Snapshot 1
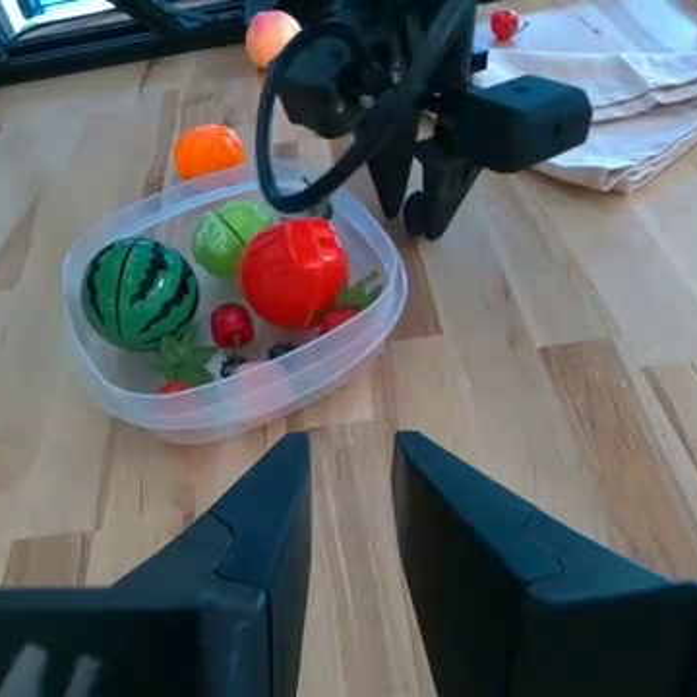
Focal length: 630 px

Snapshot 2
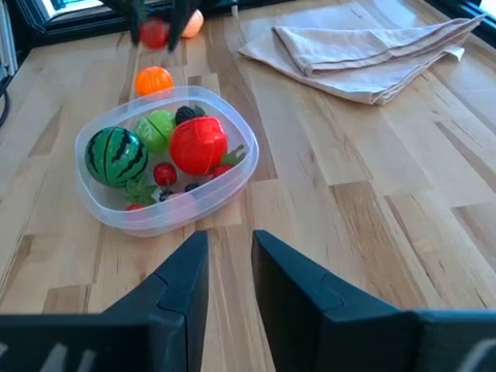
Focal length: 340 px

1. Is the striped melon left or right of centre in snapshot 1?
left
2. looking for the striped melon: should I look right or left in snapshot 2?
left
